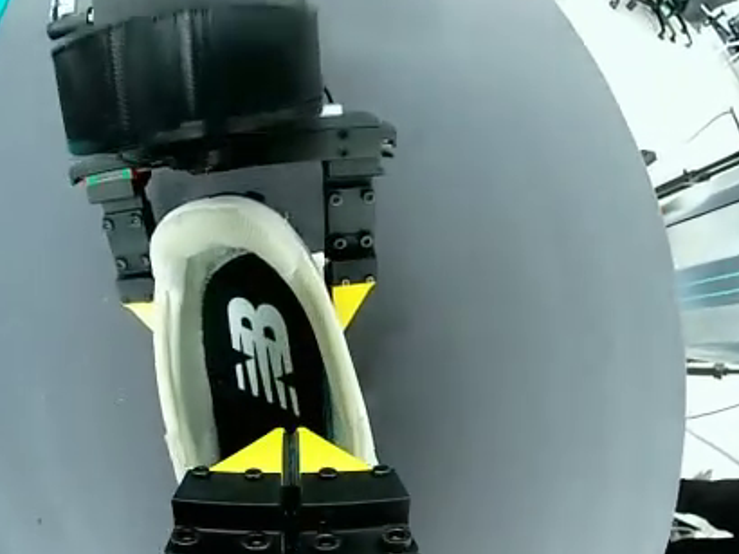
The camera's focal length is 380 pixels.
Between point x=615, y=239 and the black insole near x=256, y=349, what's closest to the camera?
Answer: The black insole near x=256, y=349.
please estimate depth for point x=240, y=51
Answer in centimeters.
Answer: 6.5 centimeters.
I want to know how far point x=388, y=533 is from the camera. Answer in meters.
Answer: 0.066 meters.
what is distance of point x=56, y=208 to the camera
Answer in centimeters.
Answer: 19.1 centimeters.
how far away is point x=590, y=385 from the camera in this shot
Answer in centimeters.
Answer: 26.2 centimeters.
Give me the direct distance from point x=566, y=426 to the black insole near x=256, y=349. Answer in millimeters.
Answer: 238 millimeters.
